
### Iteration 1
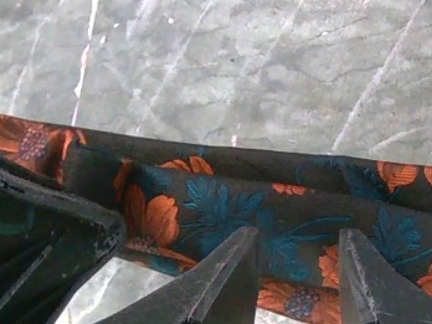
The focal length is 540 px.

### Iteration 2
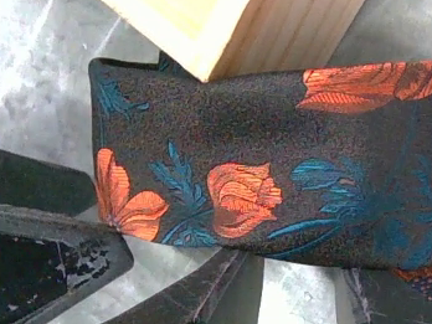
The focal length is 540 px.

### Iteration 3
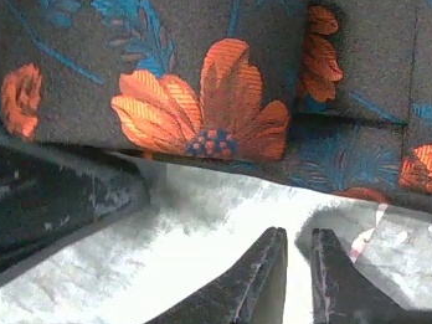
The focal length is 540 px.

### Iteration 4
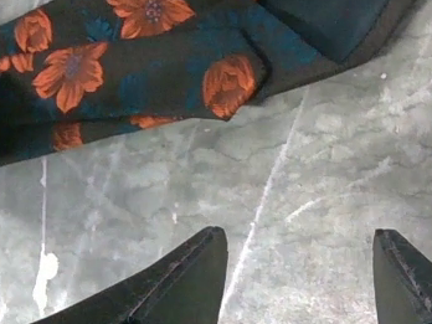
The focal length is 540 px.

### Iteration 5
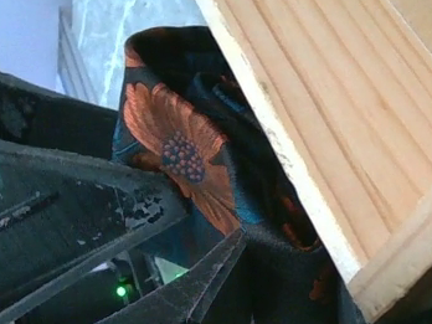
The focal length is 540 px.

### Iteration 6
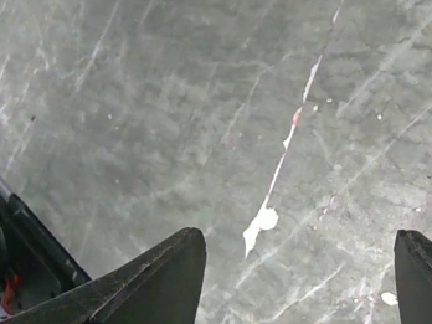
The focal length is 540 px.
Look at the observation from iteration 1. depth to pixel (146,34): 23 cm
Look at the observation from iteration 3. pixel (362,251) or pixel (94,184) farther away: pixel (94,184)
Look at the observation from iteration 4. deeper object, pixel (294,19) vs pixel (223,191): pixel (223,191)
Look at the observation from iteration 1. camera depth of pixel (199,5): 22 cm
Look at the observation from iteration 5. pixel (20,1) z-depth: 52 cm
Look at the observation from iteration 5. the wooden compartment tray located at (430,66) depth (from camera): 11 cm
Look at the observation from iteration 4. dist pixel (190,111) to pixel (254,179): 3 cm
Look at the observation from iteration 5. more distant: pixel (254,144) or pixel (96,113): pixel (96,113)
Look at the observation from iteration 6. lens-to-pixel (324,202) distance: 26 cm
